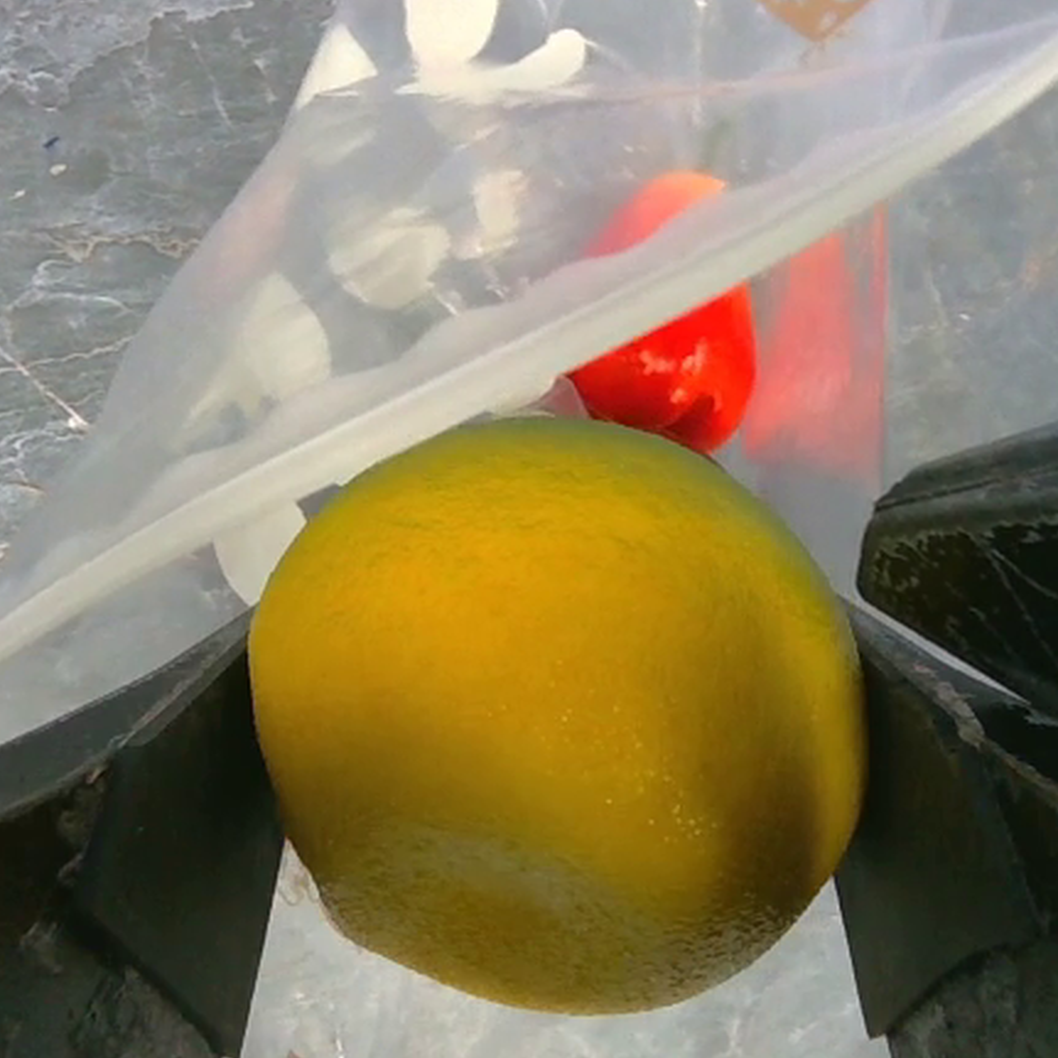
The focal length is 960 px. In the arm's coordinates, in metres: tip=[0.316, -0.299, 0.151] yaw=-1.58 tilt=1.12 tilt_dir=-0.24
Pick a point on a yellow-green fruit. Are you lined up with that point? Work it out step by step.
Yellow-green fruit: at (551, 666)
Where the gripper would land if it went straight down: (554, 615)
Gap right in the image: about -0.023 m
Gap up in the image: about -0.008 m
Image right, in the arm's axes = (cos(yaw), sin(yaw)) = (cos(-1.58), sin(-1.58)) = (-0.009, -1.000)
Image up, in the arm's axes = (-sin(yaw), cos(yaw)) = (1.000, -0.009)
Move = gap right * image right + gap up * image up = -0.023 * (-0.009, -1.000) + (-0.008) * (1.000, -0.009) = (-0.008, 0.023) m
Goal = tip + move = (0.316, -0.299) + (-0.008, 0.023) = (0.308, -0.276) m
Length of the move = sqrt((-0.008)^2 + 0.023^2) = 0.024 m
Lined up (within 0.02 m)? 0.024 >= 0.02, so no
